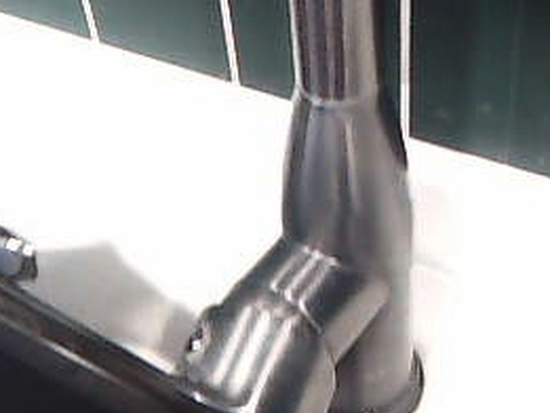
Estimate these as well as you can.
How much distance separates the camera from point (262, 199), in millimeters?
Depth: 402 millimeters.
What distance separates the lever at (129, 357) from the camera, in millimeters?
Maybe 266 millimeters.
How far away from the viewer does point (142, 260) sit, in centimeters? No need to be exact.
41 centimeters.
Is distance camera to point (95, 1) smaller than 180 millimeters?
no
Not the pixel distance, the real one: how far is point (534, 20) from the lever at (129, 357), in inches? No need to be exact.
My estimate is 7 inches.
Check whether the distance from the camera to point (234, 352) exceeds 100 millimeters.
yes
